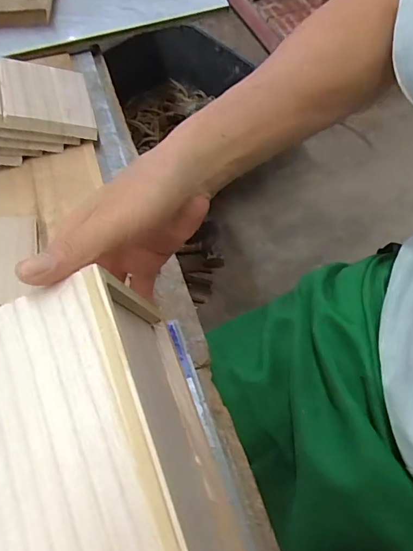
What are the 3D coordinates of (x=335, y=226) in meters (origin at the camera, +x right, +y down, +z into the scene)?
(0.365, -0.139, 1.217)

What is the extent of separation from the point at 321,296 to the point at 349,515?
176 millimetres

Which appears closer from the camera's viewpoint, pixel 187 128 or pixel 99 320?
pixel 99 320

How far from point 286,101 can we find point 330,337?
0.645ft

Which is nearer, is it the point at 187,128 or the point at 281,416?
the point at 187,128

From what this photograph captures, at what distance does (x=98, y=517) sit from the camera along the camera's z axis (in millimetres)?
183

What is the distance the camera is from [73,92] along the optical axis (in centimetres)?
44.5

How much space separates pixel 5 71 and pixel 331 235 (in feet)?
3.17

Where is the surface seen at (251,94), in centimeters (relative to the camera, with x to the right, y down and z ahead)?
(2.9, -11.6, 27.4)

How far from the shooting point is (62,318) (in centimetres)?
22.0

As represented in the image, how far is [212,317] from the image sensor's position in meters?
1.07

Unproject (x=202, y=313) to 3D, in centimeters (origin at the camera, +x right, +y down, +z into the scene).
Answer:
(-1.0, 9.6, 107.6)

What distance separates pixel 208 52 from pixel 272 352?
1239mm

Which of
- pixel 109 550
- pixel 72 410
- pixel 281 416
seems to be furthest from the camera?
pixel 281 416

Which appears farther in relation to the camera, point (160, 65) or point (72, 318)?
point (160, 65)

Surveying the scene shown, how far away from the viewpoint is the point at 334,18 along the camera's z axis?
291 millimetres

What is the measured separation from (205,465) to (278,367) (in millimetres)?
126

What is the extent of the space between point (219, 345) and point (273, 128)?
21.9 cm

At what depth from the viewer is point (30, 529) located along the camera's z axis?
0.18 m

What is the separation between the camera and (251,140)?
279mm

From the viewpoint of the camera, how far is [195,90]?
1419mm

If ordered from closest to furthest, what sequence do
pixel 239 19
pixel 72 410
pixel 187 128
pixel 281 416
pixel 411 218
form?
1. pixel 72 410
2. pixel 187 128
3. pixel 281 416
4. pixel 411 218
5. pixel 239 19

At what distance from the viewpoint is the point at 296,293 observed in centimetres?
41.0
